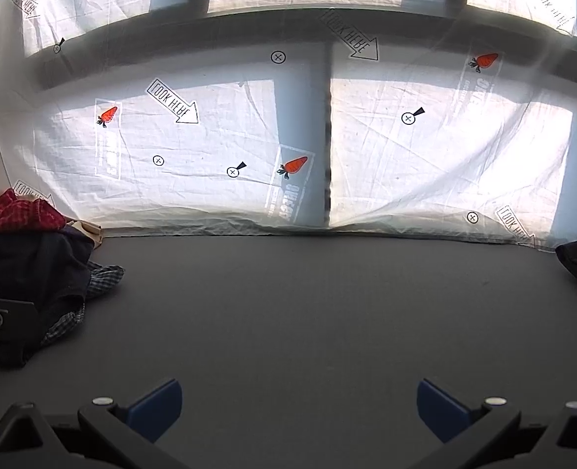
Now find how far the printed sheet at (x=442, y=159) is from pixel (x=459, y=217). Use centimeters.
16.2
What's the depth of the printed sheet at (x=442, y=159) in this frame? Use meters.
0.757
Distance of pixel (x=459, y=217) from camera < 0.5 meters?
No
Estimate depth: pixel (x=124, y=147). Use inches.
32.9
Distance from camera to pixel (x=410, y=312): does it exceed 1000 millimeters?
No
